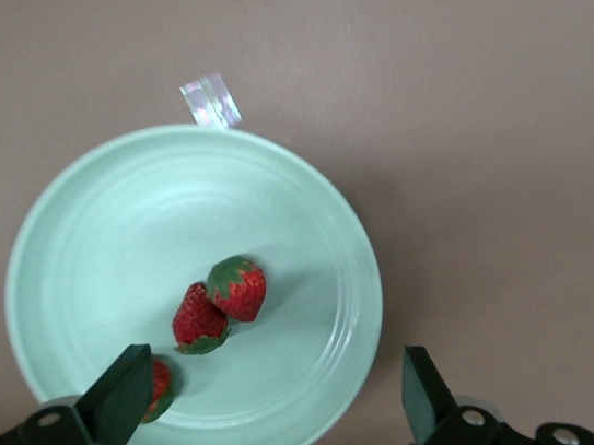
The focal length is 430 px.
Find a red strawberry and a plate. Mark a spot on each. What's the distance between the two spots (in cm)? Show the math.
Red strawberry: at (234, 280), depth ≈ 22.7 cm
Plate: at (132, 225), depth ≈ 23.9 cm
Gap across the image ≈ 6.6 cm
Depth gap = 23.9 − 22.7 = 1.2 cm
Straight-line distance = √(gap across the image² + depth gap²) = √(6.6² + 1.2²) = 6.7 cm
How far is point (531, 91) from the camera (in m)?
0.242
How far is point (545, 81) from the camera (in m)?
0.241
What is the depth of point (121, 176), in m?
0.229
